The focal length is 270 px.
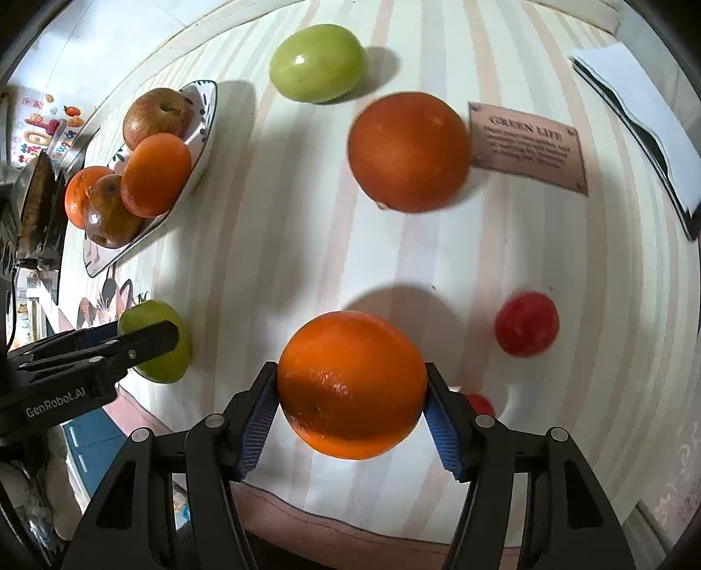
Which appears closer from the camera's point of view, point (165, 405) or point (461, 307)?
point (461, 307)

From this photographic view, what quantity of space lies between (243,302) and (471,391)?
5.42 inches

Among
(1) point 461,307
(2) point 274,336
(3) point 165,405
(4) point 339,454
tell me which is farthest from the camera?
(3) point 165,405

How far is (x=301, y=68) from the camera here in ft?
0.35

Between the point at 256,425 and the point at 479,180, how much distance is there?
146 mm

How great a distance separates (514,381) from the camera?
110mm

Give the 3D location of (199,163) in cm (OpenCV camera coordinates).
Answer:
(-10.1, -9.1, 14.7)

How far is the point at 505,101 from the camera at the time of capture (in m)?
0.11

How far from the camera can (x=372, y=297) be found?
0.439ft

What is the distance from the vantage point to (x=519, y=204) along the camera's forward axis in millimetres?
111

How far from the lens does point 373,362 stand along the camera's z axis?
0.09 m

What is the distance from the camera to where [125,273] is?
8.46 inches

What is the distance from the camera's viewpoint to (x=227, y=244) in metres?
0.16

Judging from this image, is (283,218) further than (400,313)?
Yes

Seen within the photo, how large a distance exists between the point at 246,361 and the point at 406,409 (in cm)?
10.7

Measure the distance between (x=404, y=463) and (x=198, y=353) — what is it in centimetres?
15.4

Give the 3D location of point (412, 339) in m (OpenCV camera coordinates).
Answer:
(0.031, 0.020, 0.127)
